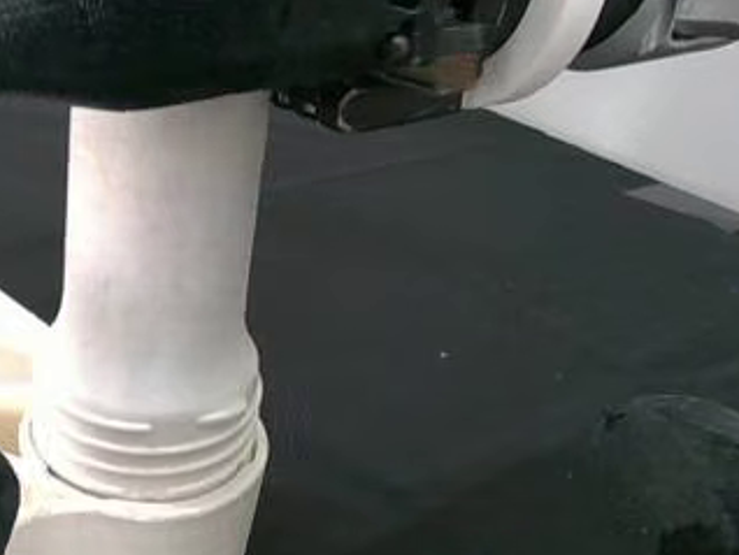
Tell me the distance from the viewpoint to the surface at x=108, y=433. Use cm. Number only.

18.7

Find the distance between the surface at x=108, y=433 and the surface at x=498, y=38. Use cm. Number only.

10.6

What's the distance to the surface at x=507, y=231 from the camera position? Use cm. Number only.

46.2

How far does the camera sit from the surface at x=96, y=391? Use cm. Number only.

18.6

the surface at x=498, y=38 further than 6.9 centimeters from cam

Yes

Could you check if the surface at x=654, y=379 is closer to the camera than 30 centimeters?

No

